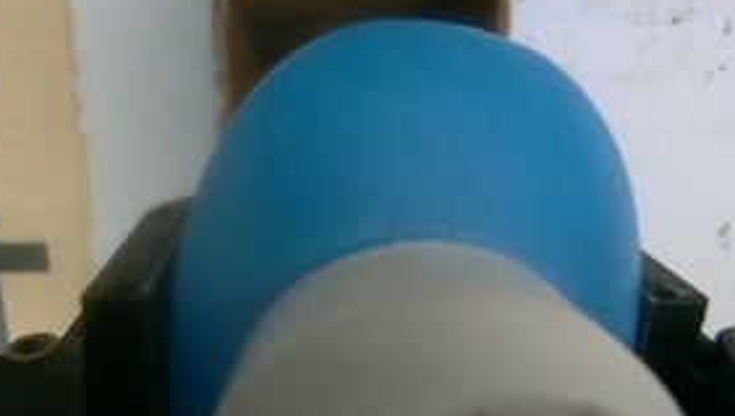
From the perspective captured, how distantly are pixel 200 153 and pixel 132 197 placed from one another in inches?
2.18

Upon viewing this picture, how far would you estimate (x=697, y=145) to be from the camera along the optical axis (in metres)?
0.378

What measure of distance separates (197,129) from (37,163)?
122mm

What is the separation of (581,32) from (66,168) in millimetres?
348

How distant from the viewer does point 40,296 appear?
15.48 inches

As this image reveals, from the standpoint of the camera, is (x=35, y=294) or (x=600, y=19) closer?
(x=600, y=19)

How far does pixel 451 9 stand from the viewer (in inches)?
9.12

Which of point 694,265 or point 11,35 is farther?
point 694,265

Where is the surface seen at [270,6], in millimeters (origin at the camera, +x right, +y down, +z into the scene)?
(-38, -78, 218)

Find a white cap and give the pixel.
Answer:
[445,414]

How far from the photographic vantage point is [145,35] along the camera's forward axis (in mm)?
350

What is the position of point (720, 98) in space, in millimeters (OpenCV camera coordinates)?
(216, -68, 374)

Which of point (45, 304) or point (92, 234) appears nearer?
point (92, 234)

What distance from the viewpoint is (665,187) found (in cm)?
38.2

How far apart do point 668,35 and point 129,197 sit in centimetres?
35.4

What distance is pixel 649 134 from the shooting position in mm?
375

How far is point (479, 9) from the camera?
0.211 meters

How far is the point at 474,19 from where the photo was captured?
217mm
